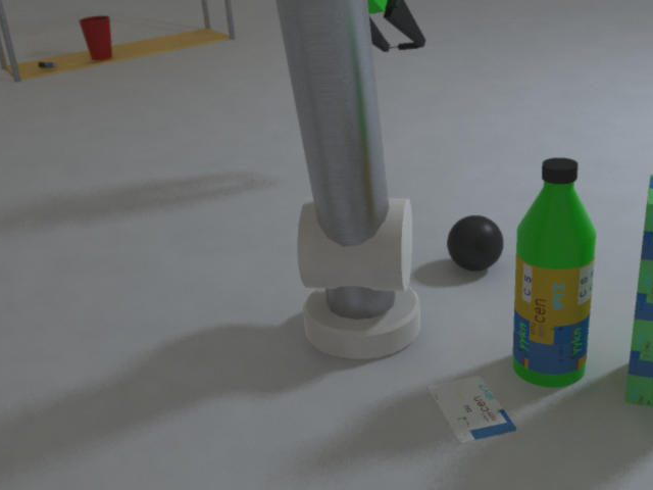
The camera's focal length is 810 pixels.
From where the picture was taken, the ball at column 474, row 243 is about 0.942 meters away.
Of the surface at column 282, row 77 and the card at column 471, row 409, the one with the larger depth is the surface at column 282, row 77.
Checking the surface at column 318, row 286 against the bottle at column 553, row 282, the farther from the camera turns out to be the surface at column 318, row 286.
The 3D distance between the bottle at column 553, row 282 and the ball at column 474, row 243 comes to 0.226 meters.
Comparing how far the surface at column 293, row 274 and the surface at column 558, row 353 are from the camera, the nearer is the surface at column 558, row 353.
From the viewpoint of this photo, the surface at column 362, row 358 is 0.829 meters away.
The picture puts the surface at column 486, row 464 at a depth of 0.684 meters.
